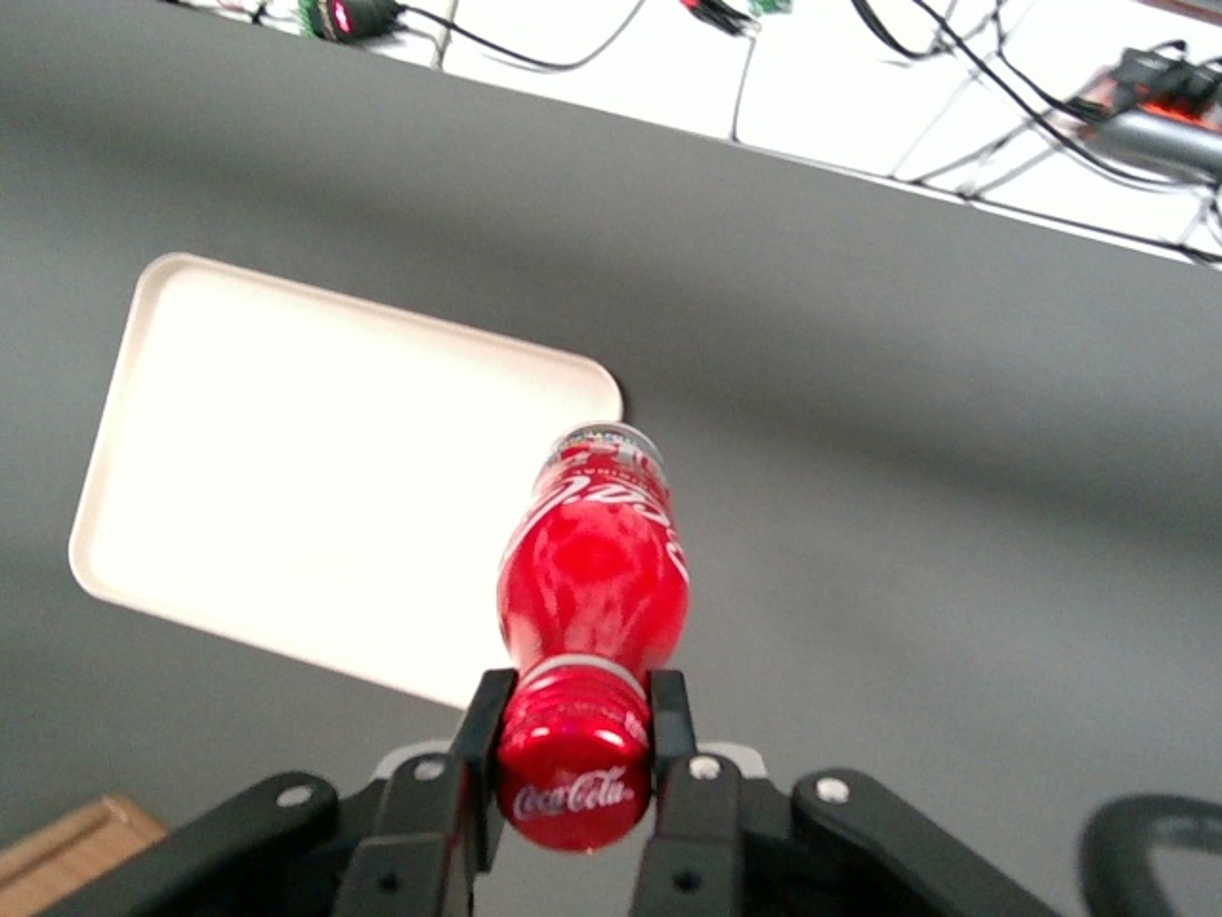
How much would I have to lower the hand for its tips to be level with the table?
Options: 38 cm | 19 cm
38 cm
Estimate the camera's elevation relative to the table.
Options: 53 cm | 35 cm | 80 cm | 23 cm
53 cm
